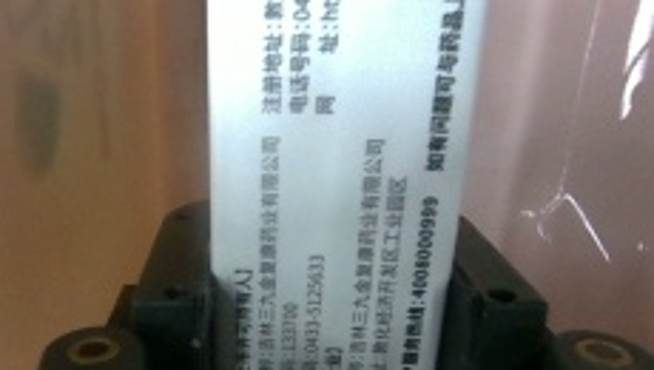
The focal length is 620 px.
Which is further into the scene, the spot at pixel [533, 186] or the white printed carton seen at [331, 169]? The spot at pixel [533, 186]
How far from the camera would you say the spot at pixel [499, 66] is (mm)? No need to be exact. 160 millimetres
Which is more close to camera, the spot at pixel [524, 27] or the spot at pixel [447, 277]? The spot at pixel [447, 277]
